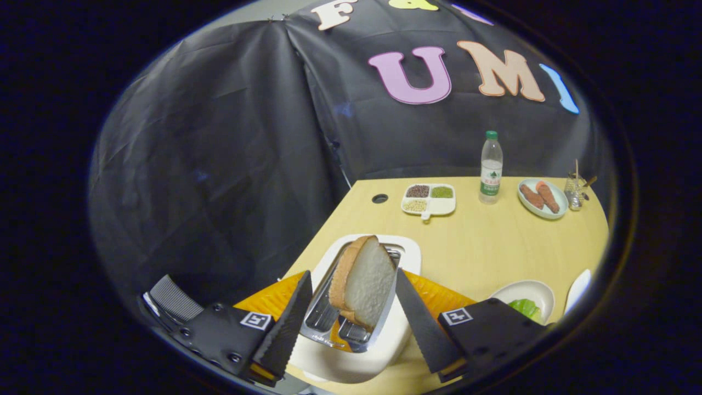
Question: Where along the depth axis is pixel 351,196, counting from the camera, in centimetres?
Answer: Its depth is about 67.5 cm.

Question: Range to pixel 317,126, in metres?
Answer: 0.740 m.

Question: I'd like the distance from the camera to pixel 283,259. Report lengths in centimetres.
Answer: Maybe 78.9 cm.

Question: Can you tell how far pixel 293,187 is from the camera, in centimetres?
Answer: 76.1 cm from the camera.

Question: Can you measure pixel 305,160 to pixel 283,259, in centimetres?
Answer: Close to 54.3 cm.

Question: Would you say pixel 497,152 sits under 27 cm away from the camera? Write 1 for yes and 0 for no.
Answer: 0

